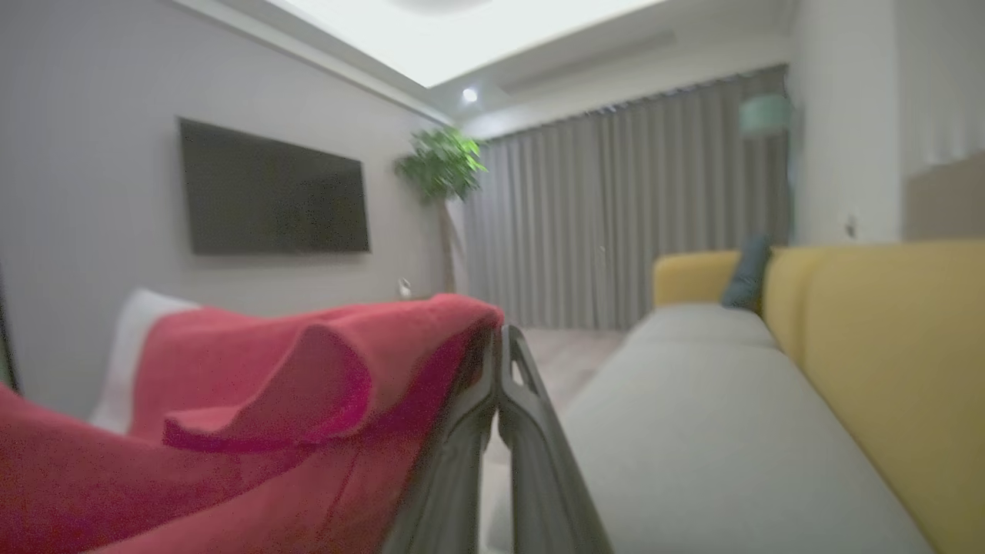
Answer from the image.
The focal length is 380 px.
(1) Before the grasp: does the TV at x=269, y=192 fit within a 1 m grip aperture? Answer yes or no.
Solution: yes
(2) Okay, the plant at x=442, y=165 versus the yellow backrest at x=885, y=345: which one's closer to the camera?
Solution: yellow backrest
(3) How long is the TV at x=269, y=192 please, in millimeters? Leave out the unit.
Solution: 1209
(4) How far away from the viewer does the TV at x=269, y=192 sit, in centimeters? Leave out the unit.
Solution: 241.4
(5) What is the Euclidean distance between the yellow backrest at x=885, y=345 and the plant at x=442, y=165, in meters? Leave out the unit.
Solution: 3.367
